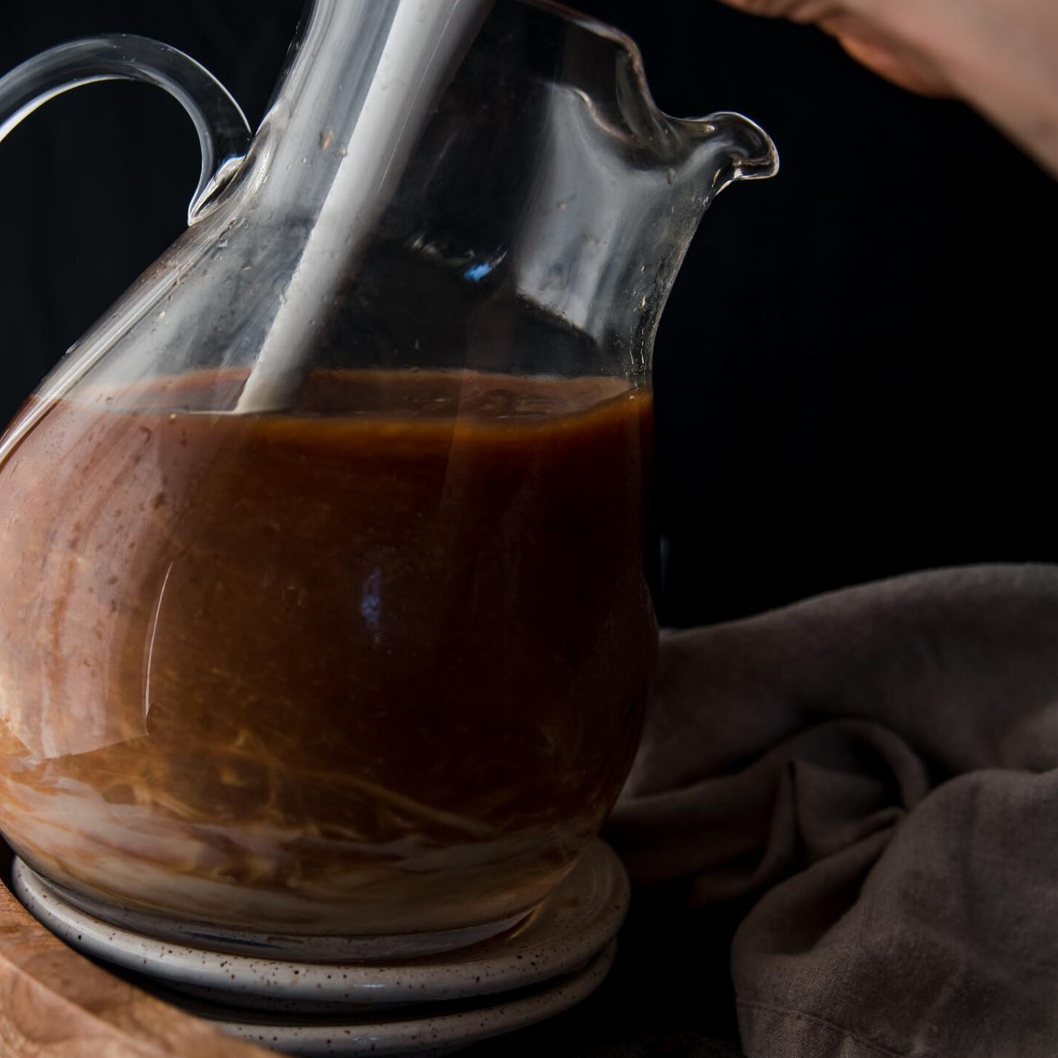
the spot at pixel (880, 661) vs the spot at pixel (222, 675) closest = spot at pixel (222, 675)
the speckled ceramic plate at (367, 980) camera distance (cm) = 47.5
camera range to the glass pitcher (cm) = 44.9
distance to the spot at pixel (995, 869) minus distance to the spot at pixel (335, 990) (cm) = 9.6
